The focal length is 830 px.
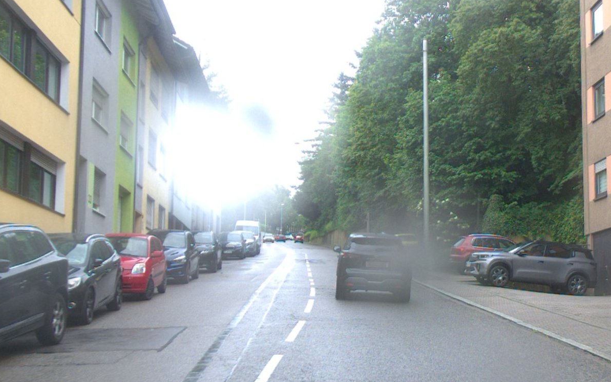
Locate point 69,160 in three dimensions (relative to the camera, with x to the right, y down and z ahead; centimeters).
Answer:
(-663, -82, 2413)

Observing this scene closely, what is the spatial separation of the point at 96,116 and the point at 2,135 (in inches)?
343

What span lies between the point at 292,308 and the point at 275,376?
801cm

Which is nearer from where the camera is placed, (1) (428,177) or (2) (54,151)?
(2) (54,151)

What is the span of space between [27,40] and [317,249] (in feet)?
29.4

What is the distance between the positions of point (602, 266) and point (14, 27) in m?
19.7

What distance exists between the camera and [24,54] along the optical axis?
70.9ft

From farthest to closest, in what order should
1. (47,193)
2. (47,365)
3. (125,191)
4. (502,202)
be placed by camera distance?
(502,202)
(125,191)
(47,193)
(47,365)

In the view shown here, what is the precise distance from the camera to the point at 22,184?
21039 millimetres

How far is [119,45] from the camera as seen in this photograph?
101 feet

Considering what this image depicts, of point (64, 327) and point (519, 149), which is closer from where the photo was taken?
point (64, 327)

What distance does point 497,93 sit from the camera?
3659 centimetres

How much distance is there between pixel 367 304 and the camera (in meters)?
18.5

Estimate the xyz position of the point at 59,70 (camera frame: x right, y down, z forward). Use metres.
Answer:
(-6.92, -3.22, 24.23)

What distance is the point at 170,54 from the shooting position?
38.7m

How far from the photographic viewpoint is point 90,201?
26673 millimetres

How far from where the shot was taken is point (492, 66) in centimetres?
3683

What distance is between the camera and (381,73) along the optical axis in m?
54.8

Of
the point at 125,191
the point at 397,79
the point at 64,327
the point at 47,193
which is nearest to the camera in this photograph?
the point at 64,327

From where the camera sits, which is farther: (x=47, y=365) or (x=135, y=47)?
(x=135, y=47)

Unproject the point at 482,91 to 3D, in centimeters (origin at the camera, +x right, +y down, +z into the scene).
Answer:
(782, -421, 3631)

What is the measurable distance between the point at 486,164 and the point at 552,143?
16.5 ft

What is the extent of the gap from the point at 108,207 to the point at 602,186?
17.2m
